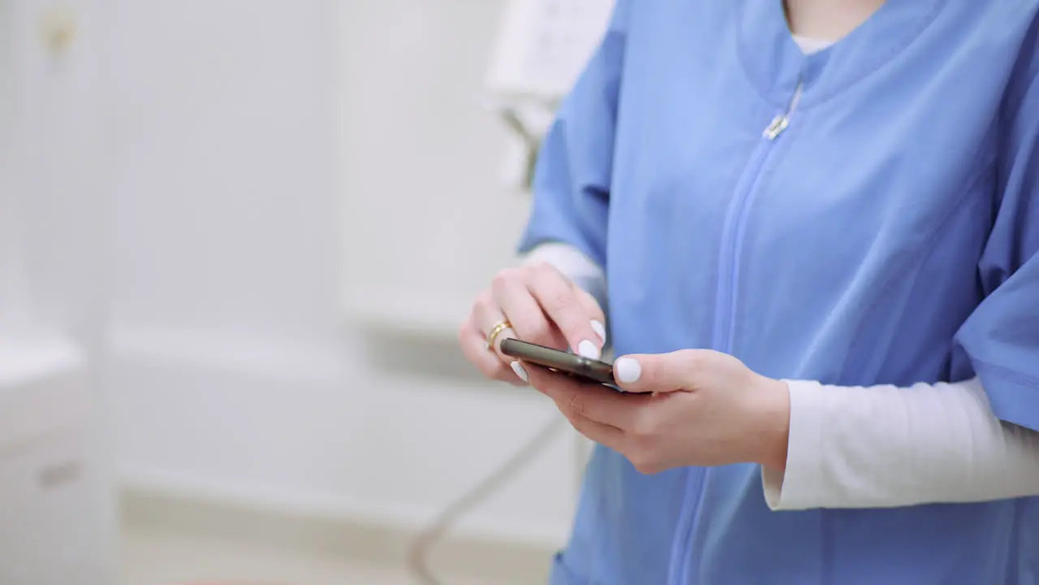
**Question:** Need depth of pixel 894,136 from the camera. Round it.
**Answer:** 1.05 m

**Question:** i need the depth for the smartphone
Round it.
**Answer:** 1.00 m

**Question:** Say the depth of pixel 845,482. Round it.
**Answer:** 1.06 m

